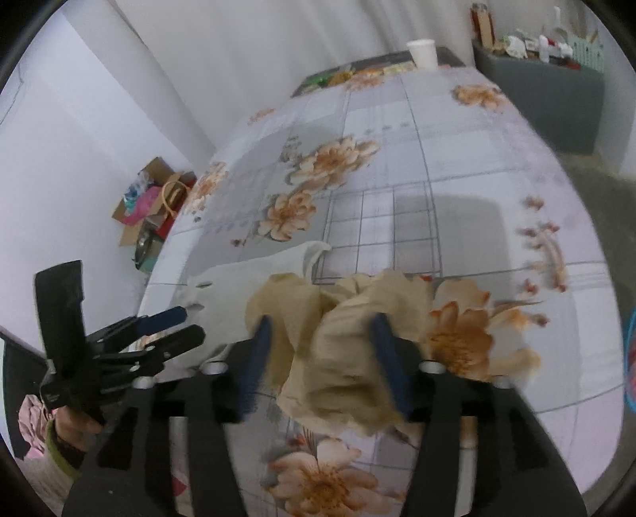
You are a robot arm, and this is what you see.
**I need to know: is the spot at (460, 175) nearer the camera than the spot at (145, 148) is?**
yes

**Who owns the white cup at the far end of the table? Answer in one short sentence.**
I can't tell from the photo who owns the cup.

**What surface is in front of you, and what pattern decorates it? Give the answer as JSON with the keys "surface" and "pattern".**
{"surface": "table", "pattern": "flowers and grid lines"}

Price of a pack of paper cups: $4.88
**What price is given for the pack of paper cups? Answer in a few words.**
$4.88

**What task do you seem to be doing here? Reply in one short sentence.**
I seem to be handling a crumpled tan cloth-like item on a table.

**Would you say the spot near (243, 286) or the spot at (427, 205) is farther from the camera?**
the spot near (243, 286)

